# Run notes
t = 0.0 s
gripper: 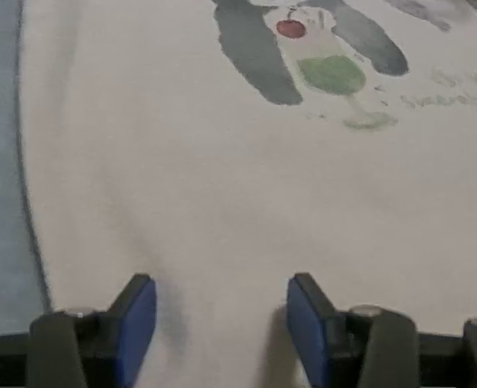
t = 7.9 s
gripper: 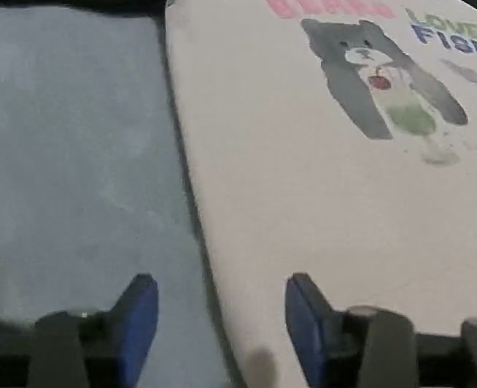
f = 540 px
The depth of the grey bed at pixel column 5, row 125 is 23.8cm.
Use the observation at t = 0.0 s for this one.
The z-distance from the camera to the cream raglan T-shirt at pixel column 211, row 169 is 19.8cm.
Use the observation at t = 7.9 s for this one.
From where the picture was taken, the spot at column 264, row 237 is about 23.0cm away.
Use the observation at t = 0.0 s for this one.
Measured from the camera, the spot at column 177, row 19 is 25.0cm away.
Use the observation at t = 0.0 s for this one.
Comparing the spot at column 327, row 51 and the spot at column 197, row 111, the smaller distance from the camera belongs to the spot at column 197, row 111.
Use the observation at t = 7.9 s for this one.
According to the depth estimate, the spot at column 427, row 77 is 35.5cm from the camera.
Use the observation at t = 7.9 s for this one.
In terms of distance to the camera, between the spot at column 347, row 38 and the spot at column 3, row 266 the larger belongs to the spot at column 347, row 38.
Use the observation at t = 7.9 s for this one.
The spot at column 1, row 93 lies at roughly 25.1cm from the camera.
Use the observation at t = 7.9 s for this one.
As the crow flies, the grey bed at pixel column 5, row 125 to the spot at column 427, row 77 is 27.3cm.
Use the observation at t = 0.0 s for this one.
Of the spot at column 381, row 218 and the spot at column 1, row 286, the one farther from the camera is the spot at column 381, row 218.
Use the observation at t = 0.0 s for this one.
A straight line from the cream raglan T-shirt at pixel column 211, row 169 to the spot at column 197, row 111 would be 3.1cm long.
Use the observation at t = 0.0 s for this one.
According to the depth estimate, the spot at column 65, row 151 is 18.8cm from the camera.
